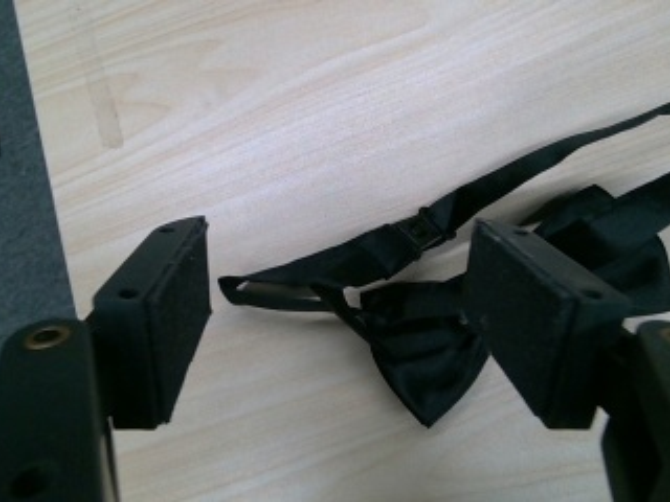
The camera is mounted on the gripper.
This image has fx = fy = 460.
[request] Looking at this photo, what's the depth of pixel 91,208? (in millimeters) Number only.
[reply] 188
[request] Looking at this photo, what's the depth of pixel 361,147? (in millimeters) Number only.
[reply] 183
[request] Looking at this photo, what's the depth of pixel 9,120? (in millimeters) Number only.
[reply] 996
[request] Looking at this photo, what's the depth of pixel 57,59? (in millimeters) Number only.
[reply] 202
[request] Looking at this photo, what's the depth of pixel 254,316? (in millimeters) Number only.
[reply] 174
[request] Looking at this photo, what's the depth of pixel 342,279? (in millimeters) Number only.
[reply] 163
